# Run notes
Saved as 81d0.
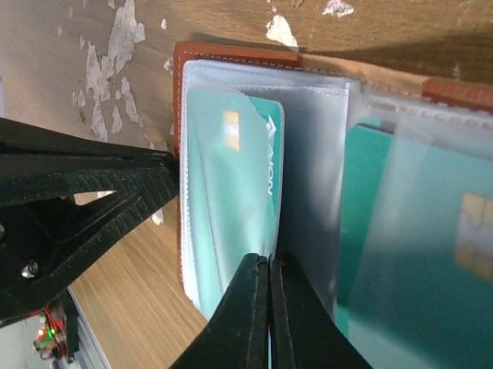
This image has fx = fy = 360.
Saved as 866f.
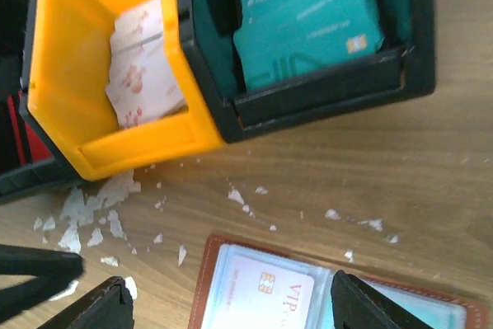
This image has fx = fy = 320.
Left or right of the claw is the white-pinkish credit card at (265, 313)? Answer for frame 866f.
Right, as far as I can tell.

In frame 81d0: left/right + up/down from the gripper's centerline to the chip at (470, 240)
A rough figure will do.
Move the gripper 4cm right and 3cm up.

